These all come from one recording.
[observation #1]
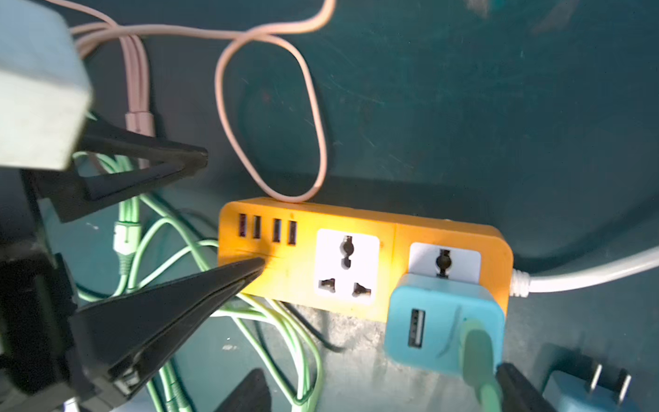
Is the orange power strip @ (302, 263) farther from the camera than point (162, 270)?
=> No
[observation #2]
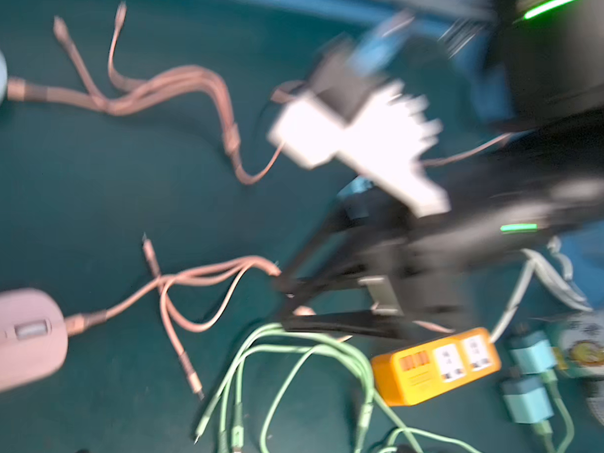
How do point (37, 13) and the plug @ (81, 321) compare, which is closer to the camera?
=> The plug @ (81, 321)
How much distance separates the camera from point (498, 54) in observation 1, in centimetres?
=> Around 16.1cm
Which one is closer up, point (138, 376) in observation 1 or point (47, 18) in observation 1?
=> Point (47, 18) in observation 1
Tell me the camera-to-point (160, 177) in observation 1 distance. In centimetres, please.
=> Around 18.0cm
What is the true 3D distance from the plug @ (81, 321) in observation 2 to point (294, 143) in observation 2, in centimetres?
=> Around 20.5cm
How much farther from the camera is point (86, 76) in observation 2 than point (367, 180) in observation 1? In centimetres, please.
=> 12.4cm
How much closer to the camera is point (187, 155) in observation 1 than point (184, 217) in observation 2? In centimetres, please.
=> 12.7cm
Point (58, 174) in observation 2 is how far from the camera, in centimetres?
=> Around 26.5cm
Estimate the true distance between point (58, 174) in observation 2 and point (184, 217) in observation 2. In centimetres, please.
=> Around 11.4cm
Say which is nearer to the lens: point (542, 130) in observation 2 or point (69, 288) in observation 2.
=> Point (542, 130) in observation 2
